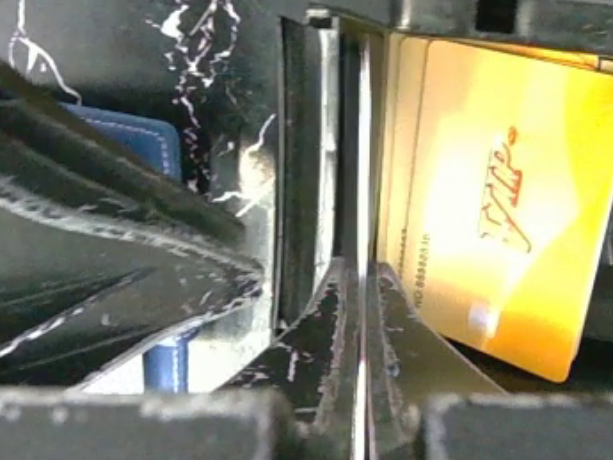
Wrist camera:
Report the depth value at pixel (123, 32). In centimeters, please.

21.9

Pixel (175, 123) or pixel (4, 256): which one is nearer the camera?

pixel (4, 256)

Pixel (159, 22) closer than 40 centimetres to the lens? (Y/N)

Y.

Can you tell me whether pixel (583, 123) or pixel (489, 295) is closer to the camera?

pixel (583, 123)

